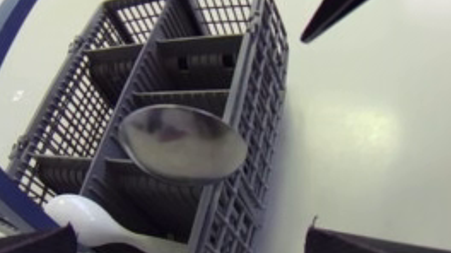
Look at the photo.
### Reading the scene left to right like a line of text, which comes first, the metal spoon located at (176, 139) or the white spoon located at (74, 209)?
the white spoon

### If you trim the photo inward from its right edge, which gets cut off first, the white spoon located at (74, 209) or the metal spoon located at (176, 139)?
the metal spoon

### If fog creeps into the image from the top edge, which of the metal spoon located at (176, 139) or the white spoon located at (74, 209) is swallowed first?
the metal spoon

